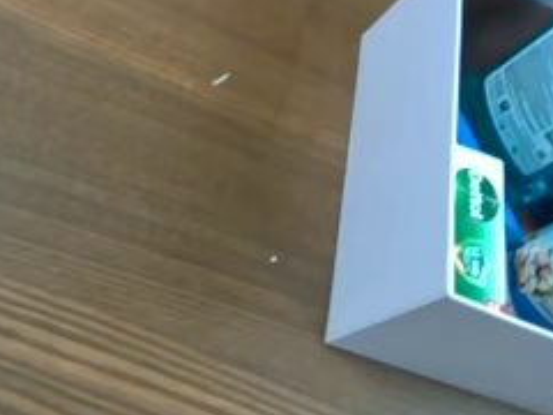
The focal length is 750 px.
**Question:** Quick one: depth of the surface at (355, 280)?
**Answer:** 35.0 cm.

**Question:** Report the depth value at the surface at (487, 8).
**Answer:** 40.7 cm.

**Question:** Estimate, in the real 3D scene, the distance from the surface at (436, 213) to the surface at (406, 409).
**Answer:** 11.1 cm.

